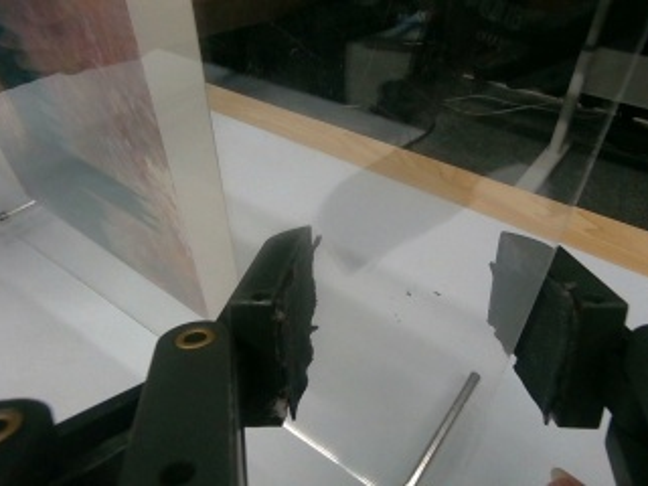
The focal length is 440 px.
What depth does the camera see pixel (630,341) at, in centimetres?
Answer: 6.6cm.
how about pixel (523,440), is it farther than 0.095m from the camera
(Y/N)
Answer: Y.
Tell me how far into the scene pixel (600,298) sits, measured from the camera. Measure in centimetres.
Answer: 7.0cm.
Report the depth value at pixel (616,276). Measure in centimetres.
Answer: 26.8cm.
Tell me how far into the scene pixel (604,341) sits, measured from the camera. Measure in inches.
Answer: 2.8in.
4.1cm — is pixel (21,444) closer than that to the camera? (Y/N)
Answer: N.
